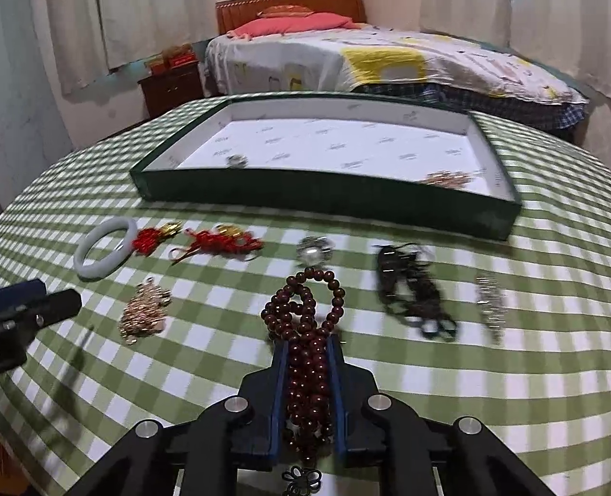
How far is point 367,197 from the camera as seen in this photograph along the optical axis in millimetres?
195

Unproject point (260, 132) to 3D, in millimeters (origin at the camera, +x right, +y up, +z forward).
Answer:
(-56, 145, 347)

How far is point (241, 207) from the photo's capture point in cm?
23.4

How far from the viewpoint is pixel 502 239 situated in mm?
181

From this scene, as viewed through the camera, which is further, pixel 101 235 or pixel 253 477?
pixel 101 235

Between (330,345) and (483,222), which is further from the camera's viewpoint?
(483,222)

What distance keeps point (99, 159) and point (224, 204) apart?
1.151 ft

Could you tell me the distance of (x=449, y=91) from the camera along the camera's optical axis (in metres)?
0.625

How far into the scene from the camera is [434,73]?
0.581m

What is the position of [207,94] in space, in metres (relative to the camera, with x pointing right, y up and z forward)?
(-0.853, 1.372, 2.252)

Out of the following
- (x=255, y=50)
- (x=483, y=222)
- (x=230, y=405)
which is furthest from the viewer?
(x=255, y=50)

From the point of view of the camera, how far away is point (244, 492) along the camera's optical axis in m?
0.090

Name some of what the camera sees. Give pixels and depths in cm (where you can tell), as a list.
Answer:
- pearl brooch [315,249]: 17.1 cm
- small silver ornament [490,306]: 14.4 cm
- bed [352,63]: 52.1 cm
- dark red bead bracelet [307,332]
- round worktop [544,385]: 10.5 cm
- shallow dark green tray [304,188]: 20.4 cm

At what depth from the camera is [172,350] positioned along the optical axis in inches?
5.68

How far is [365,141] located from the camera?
0.305 meters

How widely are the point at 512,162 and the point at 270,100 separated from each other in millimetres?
319

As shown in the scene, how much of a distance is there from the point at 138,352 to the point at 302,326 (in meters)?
0.102

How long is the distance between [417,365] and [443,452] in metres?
0.074
